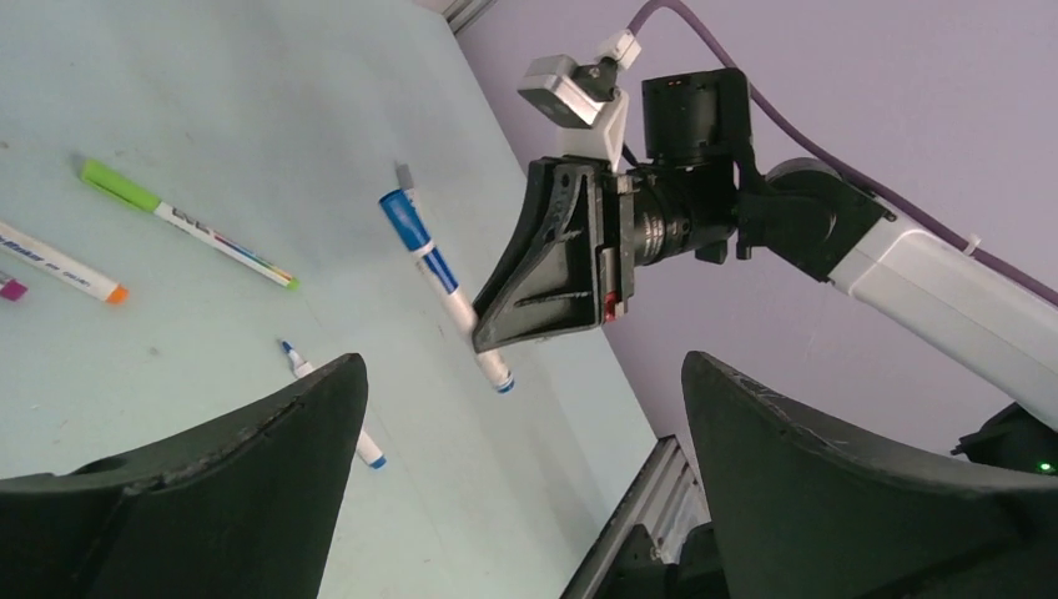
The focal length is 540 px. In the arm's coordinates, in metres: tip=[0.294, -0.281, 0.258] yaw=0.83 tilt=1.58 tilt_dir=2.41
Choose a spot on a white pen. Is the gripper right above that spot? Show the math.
White pen: at (368, 452)
Spot straight below the gripper: (160, 539)
Error right in the image ≈ 0.106 m
Error up in the image ≈ 0.082 m
Image right, in the arm's axes = (cos(yaw), sin(yaw)) = (cos(0.83), sin(0.83)) = (0.675, 0.738)
Image up, in the arm's axes = (-sin(yaw), cos(yaw)) = (-0.738, 0.675)
Move = error right × image right + error up × image up = 0.106 × (0.675, 0.738) + 0.082 × (-0.738, 0.675) = (0.011, 0.134) m
Goal = tip + move = (0.294, -0.281) + (0.011, 0.134) = (0.305, -0.147) m
Length of the move = √(0.011² + 0.134²) = 0.134 m
Lined up (within 0.02 m)? 0.134 ≥ 0.02, so no
